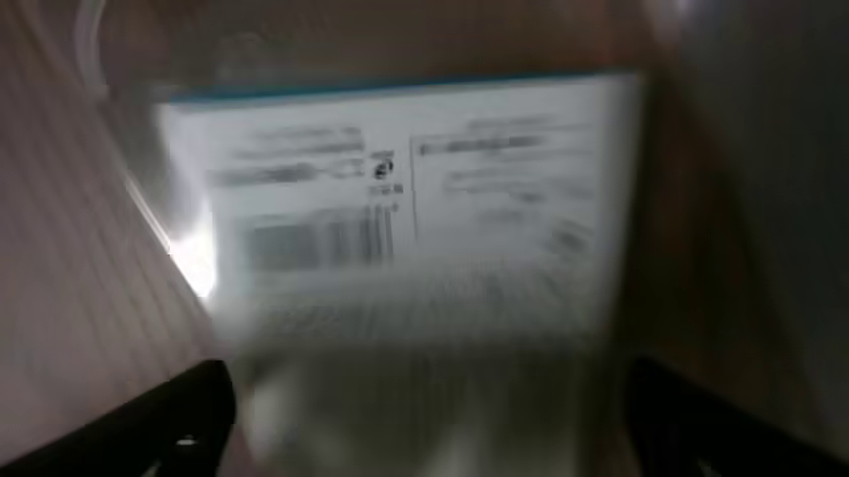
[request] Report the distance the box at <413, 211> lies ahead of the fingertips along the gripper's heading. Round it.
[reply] 5cm
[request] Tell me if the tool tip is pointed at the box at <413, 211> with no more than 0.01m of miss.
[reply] no
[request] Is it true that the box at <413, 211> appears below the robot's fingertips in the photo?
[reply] no
